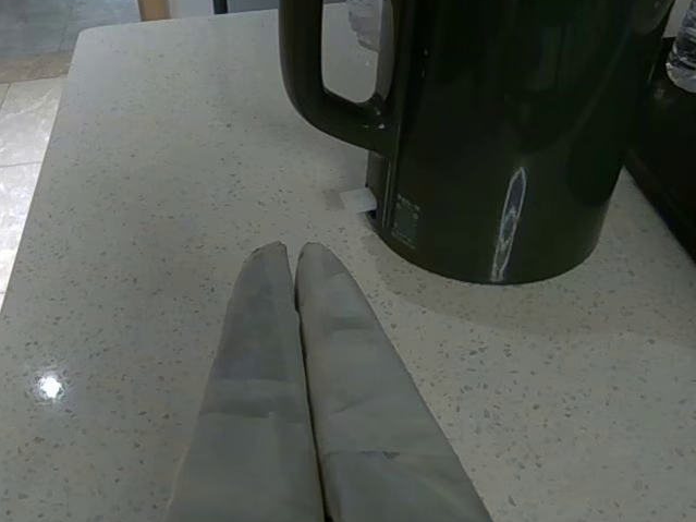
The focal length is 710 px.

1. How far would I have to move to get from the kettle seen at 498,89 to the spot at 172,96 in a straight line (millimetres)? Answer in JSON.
{"answer_mm": 328}
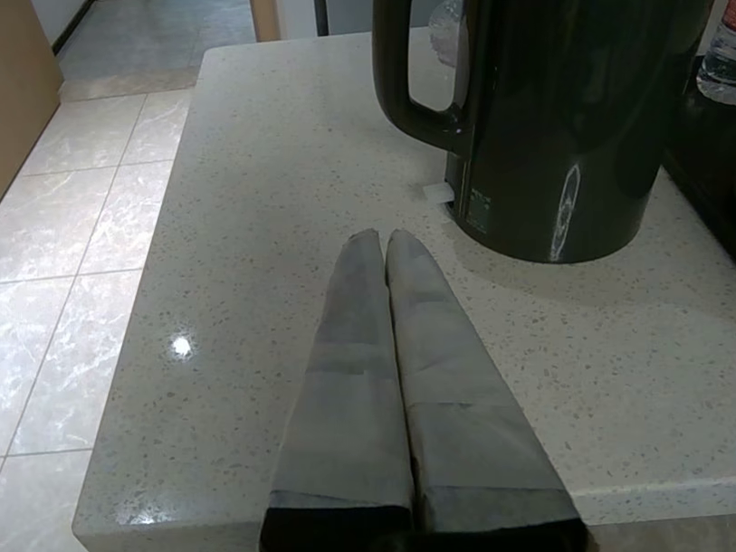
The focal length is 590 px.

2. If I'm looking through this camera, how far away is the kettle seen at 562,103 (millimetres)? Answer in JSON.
{"answer_mm": 335}
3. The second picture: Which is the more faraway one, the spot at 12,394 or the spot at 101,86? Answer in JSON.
{"answer": "spot at 101,86"}
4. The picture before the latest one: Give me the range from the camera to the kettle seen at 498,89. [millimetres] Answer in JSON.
{"answer_mm": 353}
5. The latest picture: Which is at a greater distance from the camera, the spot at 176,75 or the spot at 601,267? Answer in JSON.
{"answer": "spot at 176,75"}
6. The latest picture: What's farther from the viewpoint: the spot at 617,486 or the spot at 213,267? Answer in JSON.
{"answer": "spot at 213,267"}
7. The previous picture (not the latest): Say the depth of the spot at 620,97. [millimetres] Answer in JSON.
{"answer_mm": 368}
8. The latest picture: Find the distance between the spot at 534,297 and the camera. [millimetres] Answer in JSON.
{"answer_mm": 386}
